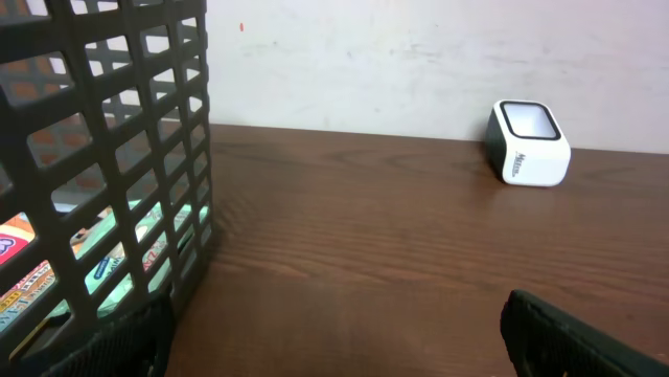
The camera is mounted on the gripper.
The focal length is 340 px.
From the camera's viewpoint, the closer of the spot at pixel column 69, row 44 and the spot at pixel column 395, row 159 is the spot at pixel column 69, row 44.
From the camera's viewpoint, the closer of the spot at pixel column 323, row 81 and the spot at pixel column 262, row 325 is the spot at pixel column 262, row 325.
From the camera's viewpoint, the closer of the spot at pixel column 425, row 61 and the spot at pixel column 615, row 307 is the spot at pixel column 615, row 307.
The z-distance from the camera to the spot at pixel column 424, row 307 is 29.5 cm.
